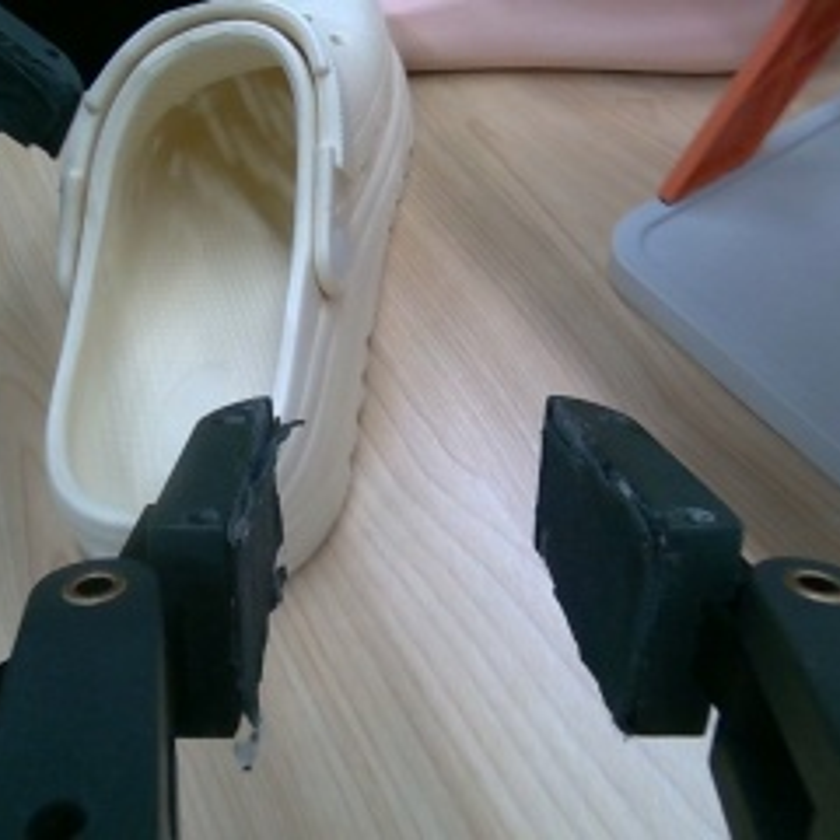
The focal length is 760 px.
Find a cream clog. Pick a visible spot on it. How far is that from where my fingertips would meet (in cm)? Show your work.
Where the fingertips would meet: pixel (408, 463), depth ≈ 11.2 cm
Cream clog: pixel (239, 141), depth ≈ 26.6 cm
Ahead = object depth − fingertip depth = 26.6 − 11.2 = 15.4 cm
Right of the fingertips ≈ -4.7 cm
Down from the fingertips ≈ -10.4 cm
Distance = √(ahead² + right² + down²) = √(15.4² + (-4.7)² + (-10.4)²) = 19.2 cm
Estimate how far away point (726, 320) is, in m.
0.241
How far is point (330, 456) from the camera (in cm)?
22.6
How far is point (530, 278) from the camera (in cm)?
27.6
